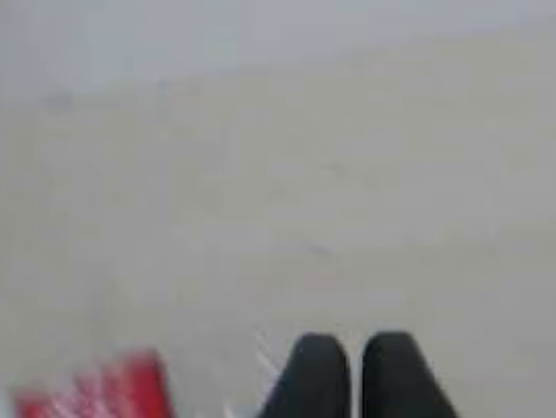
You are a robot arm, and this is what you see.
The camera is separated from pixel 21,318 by 50 cm.
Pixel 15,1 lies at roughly 69 cm from the camera.
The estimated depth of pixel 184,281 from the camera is 50 cm.
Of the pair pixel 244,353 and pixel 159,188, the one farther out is pixel 159,188.
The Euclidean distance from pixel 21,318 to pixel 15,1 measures 28 cm.
